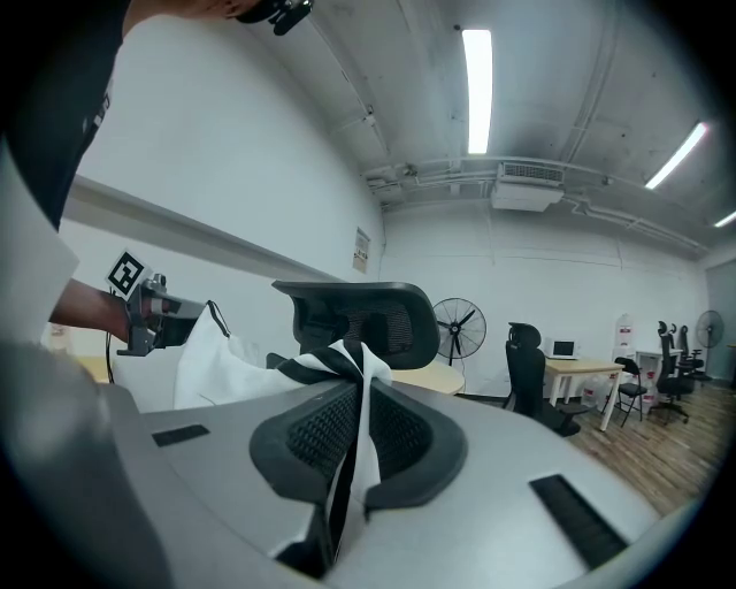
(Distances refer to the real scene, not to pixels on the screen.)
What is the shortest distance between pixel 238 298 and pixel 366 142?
2.258m

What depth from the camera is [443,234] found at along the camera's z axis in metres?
2.635

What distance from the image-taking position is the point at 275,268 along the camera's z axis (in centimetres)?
127.1

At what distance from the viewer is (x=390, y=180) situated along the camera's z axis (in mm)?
2381

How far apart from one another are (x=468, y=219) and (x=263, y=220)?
285.5cm

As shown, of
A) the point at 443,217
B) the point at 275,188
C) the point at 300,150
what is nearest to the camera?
the point at 275,188

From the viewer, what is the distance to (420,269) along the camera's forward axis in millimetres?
2710

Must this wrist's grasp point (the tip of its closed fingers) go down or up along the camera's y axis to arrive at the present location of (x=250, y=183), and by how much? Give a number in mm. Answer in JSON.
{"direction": "up", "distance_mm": 748}

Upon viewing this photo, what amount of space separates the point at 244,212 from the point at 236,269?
374 mm

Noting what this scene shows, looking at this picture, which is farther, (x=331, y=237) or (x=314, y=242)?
(x=331, y=237)

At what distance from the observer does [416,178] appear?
2.219m

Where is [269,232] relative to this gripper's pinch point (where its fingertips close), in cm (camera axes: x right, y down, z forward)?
(-66.8, -46.0, 96.0)

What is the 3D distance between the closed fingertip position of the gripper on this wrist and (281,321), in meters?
1.445

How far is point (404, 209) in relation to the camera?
2956 mm

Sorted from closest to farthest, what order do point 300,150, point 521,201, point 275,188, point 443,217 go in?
point 275,188, point 300,150, point 521,201, point 443,217

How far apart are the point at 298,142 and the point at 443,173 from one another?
2033mm

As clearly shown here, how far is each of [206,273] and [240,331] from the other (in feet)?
1.469

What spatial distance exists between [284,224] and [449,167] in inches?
94.40

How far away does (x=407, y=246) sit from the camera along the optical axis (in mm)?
2847

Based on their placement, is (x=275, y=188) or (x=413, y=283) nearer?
(x=275, y=188)

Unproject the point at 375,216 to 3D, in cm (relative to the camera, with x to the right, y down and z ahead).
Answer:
(12.0, -126.0, 276.6)

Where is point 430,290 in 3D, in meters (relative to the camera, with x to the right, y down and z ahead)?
(0.965, -0.029, 2.603)

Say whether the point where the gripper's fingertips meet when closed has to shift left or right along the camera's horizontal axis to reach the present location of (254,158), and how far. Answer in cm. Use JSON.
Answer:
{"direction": "left", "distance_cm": 74.6}

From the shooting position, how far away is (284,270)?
1.361 m

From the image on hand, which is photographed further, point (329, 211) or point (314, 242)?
point (329, 211)

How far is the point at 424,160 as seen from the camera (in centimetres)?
183.7

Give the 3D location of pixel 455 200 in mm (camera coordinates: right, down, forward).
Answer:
(1481, -1549, 2563)
